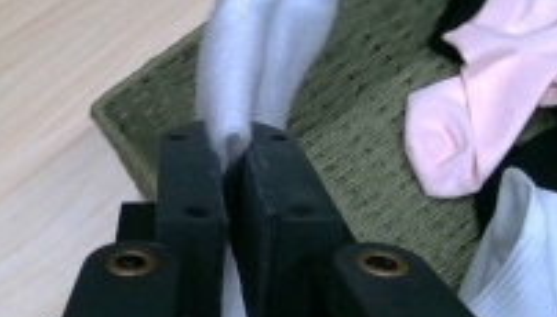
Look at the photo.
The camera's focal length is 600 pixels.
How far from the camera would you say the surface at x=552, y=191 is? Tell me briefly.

Around 35.1 cm.

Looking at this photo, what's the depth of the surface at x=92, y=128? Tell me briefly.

Close to 40.3 cm.

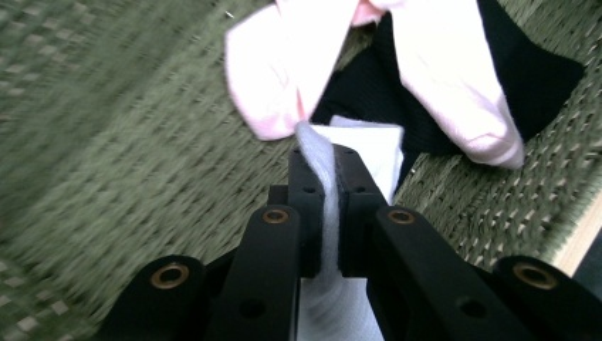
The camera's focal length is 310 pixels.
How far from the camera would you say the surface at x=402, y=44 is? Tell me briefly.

Around 16.8 cm.

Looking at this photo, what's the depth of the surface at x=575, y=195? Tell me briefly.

Close to 14.3 cm.

